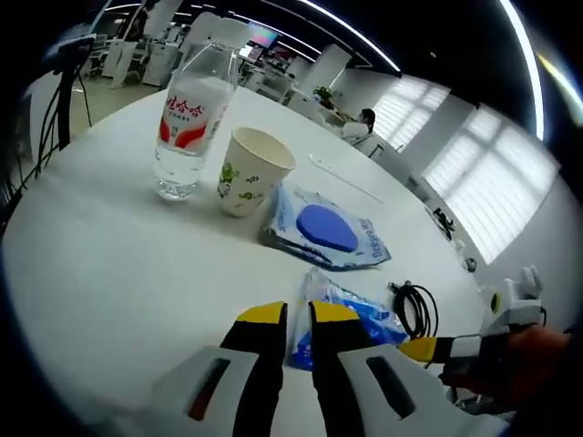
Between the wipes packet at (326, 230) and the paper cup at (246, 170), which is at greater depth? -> the wipes packet
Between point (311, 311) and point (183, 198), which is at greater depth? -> point (183, 198)
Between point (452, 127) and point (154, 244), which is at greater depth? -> point (452, 127)
